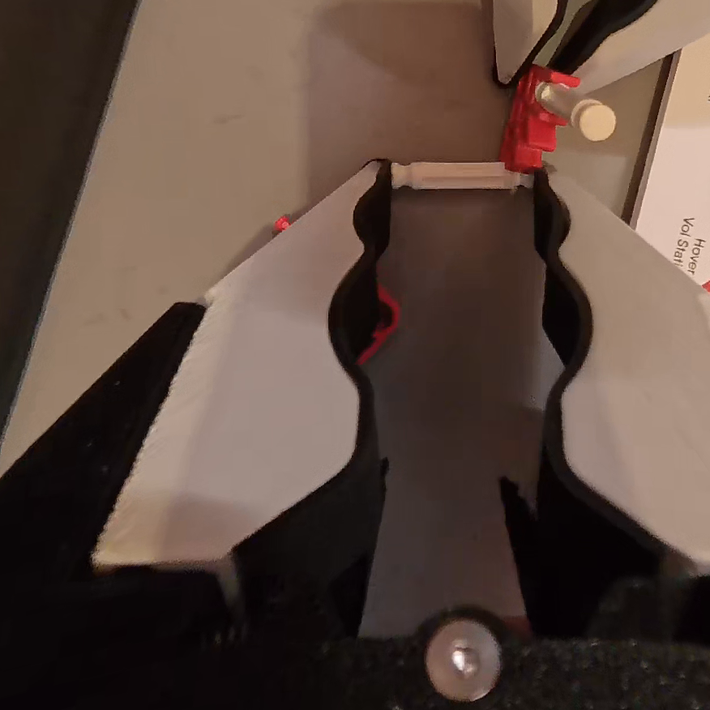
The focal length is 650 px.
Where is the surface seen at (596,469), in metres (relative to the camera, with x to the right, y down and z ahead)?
(0.027, 0.012, 0.071)

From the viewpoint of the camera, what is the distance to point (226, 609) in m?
0.07

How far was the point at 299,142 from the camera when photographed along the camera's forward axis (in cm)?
15.2

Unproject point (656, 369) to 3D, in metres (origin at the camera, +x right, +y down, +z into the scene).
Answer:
(0.039, 0.001, 0.080)

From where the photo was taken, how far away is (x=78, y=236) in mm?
163

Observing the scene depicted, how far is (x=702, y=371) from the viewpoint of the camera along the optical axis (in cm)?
7.9

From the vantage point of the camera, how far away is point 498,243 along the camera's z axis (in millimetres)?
149

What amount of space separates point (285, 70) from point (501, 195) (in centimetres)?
5.9

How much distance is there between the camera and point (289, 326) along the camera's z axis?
0.307 ft

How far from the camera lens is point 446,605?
0.539 ft

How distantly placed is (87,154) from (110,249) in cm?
2.3

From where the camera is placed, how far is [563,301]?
9.8 centimetres

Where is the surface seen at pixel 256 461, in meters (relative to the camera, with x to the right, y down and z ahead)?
(-0.010, 0.010, 0.078)

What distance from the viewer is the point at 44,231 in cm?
15.8
